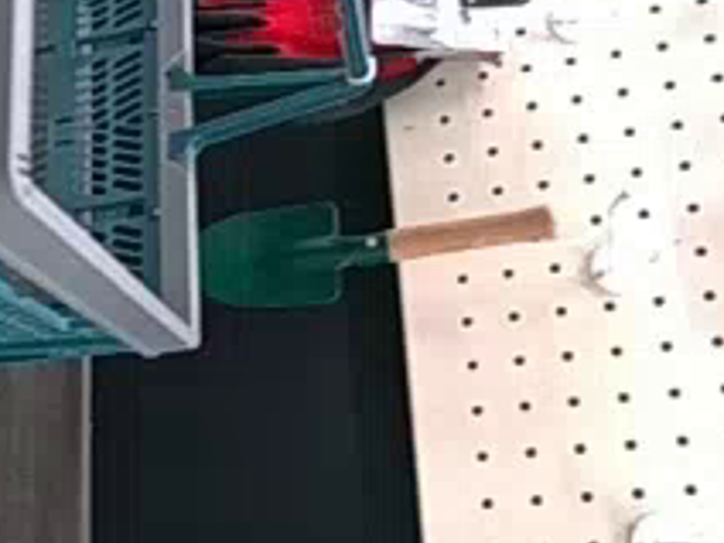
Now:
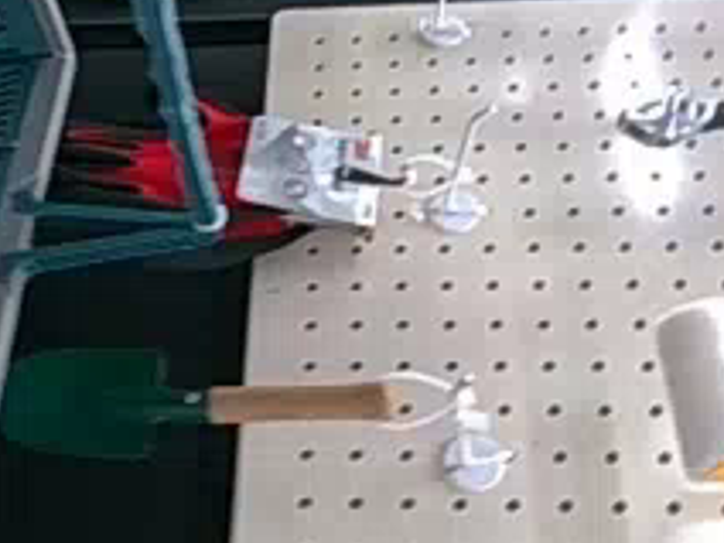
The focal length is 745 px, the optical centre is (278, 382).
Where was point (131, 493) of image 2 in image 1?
[295, 334]
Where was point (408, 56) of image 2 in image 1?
out of view
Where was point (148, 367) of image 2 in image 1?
[325, 219]
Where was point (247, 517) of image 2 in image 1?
[417, 340]
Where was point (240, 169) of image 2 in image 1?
[370, 11]
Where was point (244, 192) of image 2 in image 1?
[378, 36]
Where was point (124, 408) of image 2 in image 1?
[310, 259]
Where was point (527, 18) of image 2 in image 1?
out of view
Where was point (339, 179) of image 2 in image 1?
[466, 6]
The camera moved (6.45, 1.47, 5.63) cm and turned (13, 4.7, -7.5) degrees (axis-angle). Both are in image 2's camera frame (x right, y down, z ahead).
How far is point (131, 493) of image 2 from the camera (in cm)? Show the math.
In image 1: (295, 334)
Lens distortion: small
With the camera's turn undone = (295, 334) rotated by (-13, -4.7, 7.5) degrees = (229, 502)
Shift in x = 229 - 131 = 98 px
Pixels from centre = 229 - 278 = -49 px
Depth = (focal length · move right - pixels from centre · move ahead) / shift = (745 · 6.45 - (-49) · 5.63) / 98 = (4805.25 - (-275.87)) / 98 = 5081.12 / 98 = 51.8 cm
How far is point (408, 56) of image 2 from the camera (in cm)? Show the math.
In image 1: out of view, so can't triangulate
Depth by eye ≈ 57.6 cm
